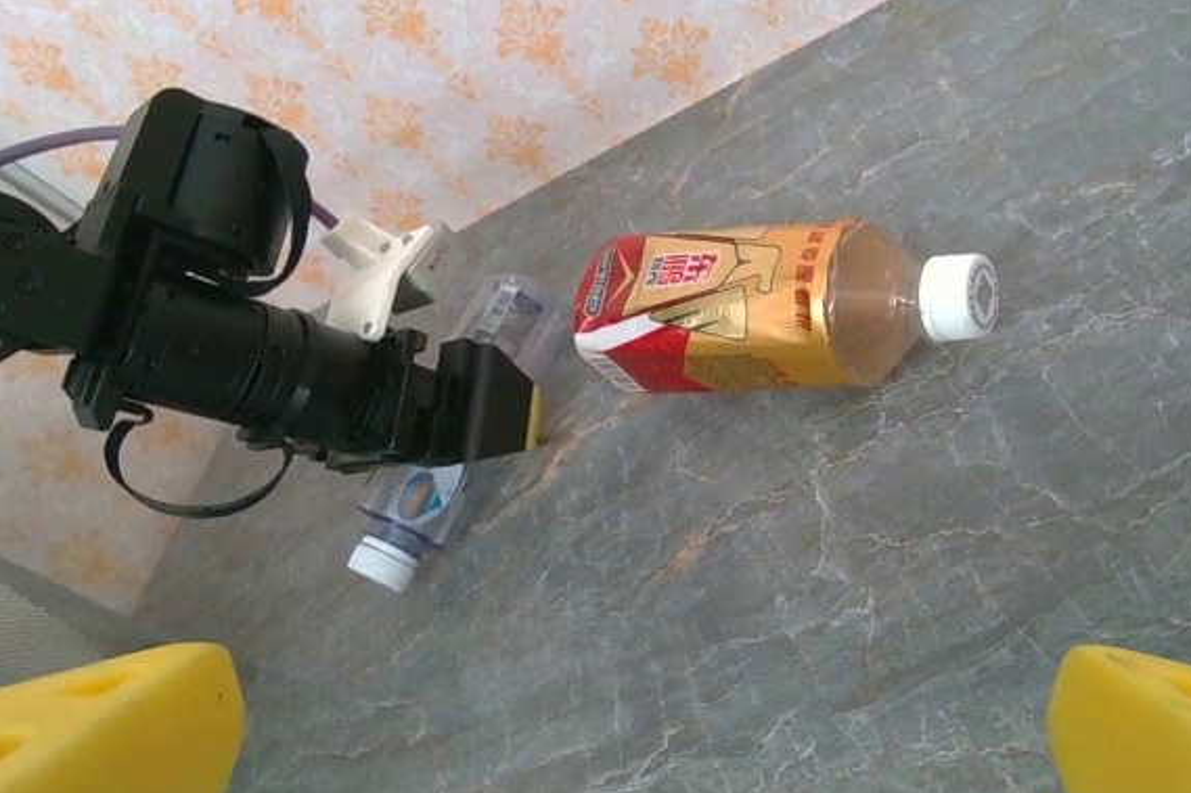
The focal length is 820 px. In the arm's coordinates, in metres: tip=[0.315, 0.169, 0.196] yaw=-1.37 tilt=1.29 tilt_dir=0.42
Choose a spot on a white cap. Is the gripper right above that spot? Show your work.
White cap: pixel (957, 287)
Spot straight below the gripper: below the picture
Error right in the picture ≈ 0.032 m
Error up in the picture ≈ 0.174 m
Picture right, in the arm's axes = (cos(yaw), sin(yaw)) = (cos(-1.37), sin(-1.37)) = (0.199, -0.980)
Picture up, in the arm's axes = (-sin(yaw), cos(yaw)) = (0.980, 0.199)
Move = error right · picture right + error up · picture up = 0.032 · (0.199, -0.980) + 0.174 · (0.980, 0.199) = (0.177, 0.003) m
Goal = tip + move = (0.315, 0.169) + (0.177, 0.003) = (0.492, 0.172) m
Distance to move = √(0.177² + 0.003²) = 0.177 m
Lined up (within 0.02 m)? 0.177 ≥ 0.02, so no
